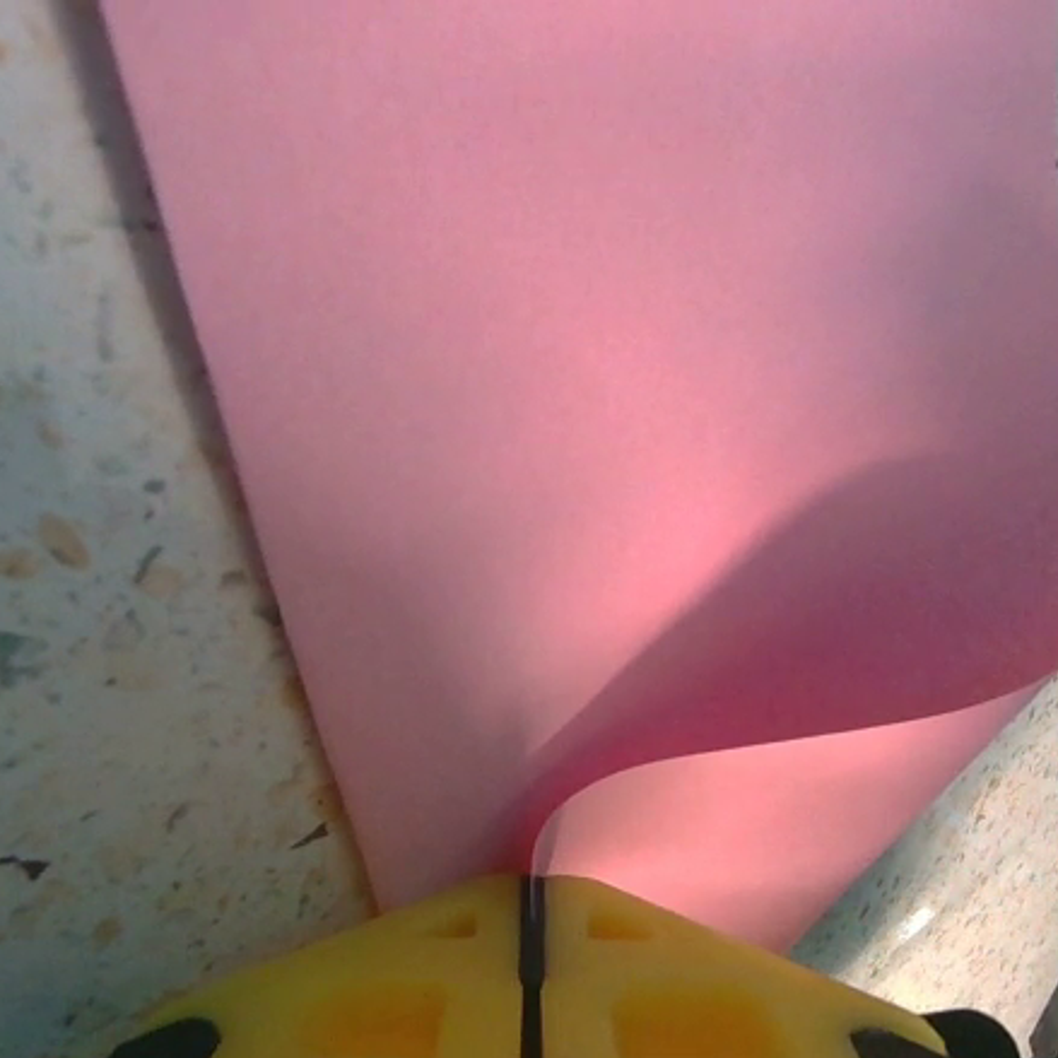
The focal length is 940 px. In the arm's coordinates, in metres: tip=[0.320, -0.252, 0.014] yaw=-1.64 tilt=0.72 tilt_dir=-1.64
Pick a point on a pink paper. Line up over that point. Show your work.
Pink paper: at (635, 338)
Where the gripper would land: (508, 899)
Offset right in the picture ≈ 0.012 m
Offset up in the picture ≈ 0.055 m
Picture right, in the arm's axes = (cos(yaw), sin(yaw)) = (cos(-1.64), sin(-1.64)) = (-0.069, -0.998)
Picture up, in the arm's axes = (-sin(yaw), cos(yaw)) = (0.998, -0.069)
Move = offset right × picture right + offset up × picture up = 0.012 × (-0.069, -0.998) + 0.055 × (0.998, -0.069) = (0.054, -0.016) m
Target = tip + move = (0.320, -0.252) + (0.054, -0.016) = (0.374, -0.268) m
Distance to move = √(0.054² + (-0.016)²) = 0.056 m
Lined up to begin with (within 0.02 m)? 0.056 ≥ 0.02, so no
